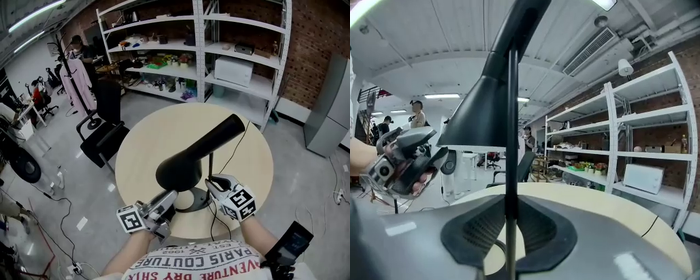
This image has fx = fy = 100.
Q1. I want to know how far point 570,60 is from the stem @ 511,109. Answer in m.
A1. ~2.54 meters.

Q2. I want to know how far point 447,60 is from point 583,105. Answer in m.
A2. ~2.76 meters.

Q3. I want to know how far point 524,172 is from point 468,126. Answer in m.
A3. ~1.07 meters.

